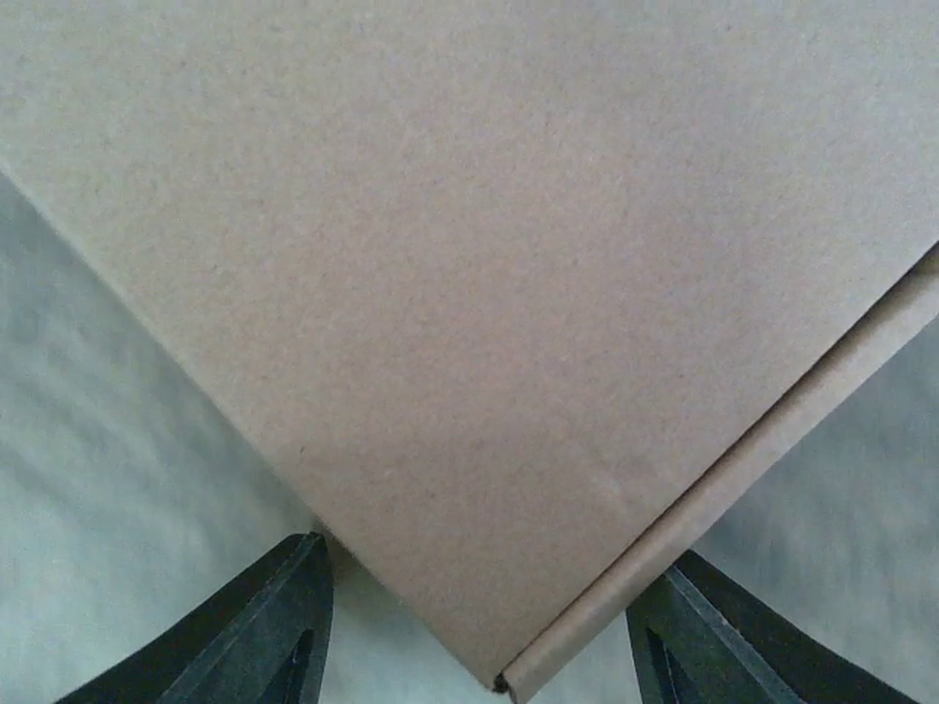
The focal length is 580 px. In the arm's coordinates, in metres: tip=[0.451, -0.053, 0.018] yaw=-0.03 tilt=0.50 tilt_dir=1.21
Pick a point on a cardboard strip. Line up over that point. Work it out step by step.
Cardboard strip: at (904, 311)
Going straight down, the gripper lands at: (479, 566)
Offset right in the picture ≈ 0.055 m
Offset up in the picture ≈ 0.040 m
Picture right, in the arm's axes = (cos(yaw), sin(yaw)) = (cos(-0.03), sin(-0.03)) = (1.000, -0.030)
Picture up, in the arm's axes = (-sin(yaw), cos(yaw)) = (0.030, 1.000)
Move = offset right × picture right + offset up × picture up = 0.055 × (1.000, -0.030) + 0.040 × (0.030, 1.000) = (0.056, 0.038) m
New position = tip + move = (0.451, -0.053) + (0.056, 0.038) = (0.507, -0.015) m
Length of the move = √(0.056² + 0.038²) = 0.068 m
Lined up already (within 0.02 m)? 0.068 ≥ 0.02, so no
